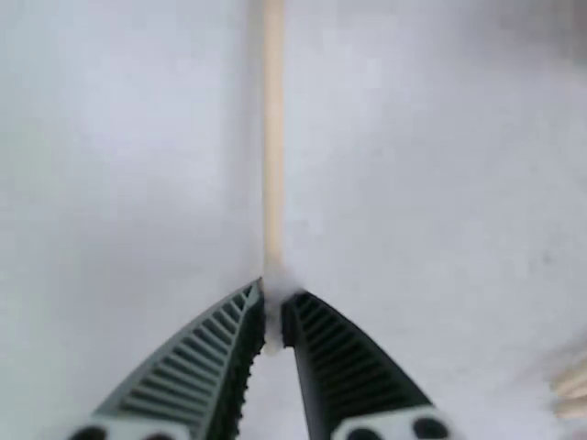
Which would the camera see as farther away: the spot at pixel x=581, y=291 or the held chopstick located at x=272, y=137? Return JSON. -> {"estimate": "spot at pixel x=581, y=291"}
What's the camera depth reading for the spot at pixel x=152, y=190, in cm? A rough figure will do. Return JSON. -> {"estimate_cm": 12}
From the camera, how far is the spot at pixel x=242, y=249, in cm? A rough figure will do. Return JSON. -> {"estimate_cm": 13}
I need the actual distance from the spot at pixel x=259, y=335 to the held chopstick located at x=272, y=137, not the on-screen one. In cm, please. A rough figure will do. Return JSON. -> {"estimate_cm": 6}
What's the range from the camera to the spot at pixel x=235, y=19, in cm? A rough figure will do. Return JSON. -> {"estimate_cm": 10}
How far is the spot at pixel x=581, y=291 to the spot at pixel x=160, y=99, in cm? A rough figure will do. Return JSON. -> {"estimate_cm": 14}
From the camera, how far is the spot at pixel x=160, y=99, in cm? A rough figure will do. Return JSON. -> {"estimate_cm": 11}
